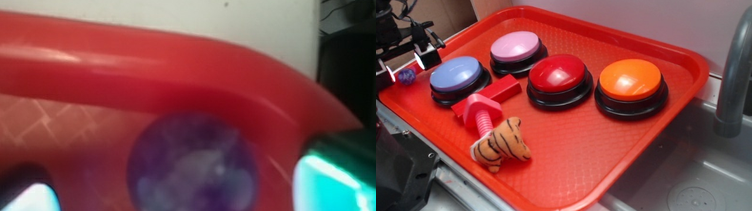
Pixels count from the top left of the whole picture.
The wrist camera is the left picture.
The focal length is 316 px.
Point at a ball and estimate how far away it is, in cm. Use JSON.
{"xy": [192, 180], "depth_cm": 5.7}
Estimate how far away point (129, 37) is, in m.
0.066
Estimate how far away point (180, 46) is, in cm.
6.6
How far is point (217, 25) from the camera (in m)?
0.087
